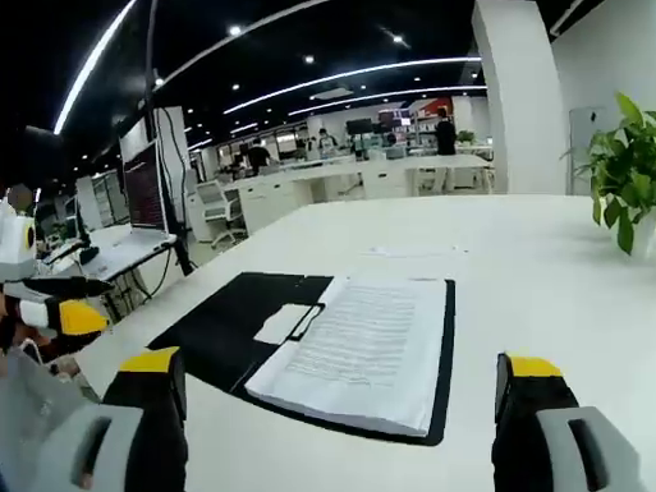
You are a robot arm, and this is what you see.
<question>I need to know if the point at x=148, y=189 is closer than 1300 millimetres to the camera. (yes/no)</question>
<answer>Yes</answer>
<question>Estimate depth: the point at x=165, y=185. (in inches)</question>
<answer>23 inches</answer>
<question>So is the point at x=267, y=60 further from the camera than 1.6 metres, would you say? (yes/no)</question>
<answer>Yes</answer>
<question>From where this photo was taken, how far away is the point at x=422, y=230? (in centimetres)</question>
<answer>72 centimetres</answer>
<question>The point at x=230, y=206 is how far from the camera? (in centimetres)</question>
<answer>322 centimetres</answer>
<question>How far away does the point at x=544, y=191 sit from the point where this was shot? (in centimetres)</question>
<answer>206 centimetres</answer>
